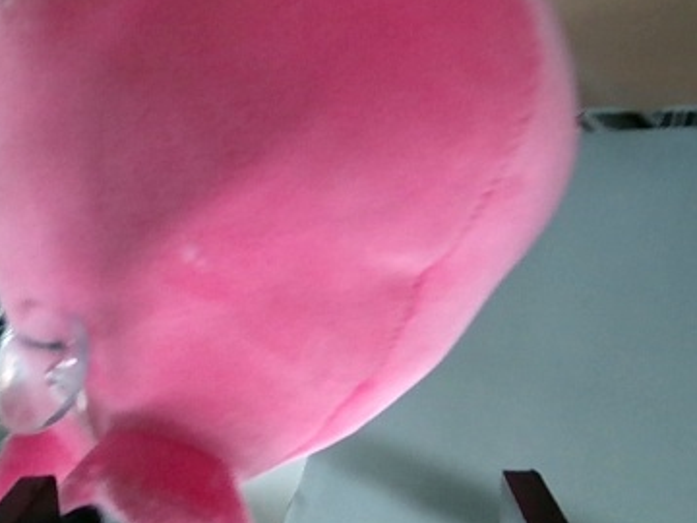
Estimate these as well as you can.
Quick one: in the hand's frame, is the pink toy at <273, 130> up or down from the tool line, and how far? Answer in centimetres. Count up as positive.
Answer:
7.7
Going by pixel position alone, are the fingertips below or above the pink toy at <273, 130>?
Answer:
below
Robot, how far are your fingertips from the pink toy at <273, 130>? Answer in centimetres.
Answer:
9.7
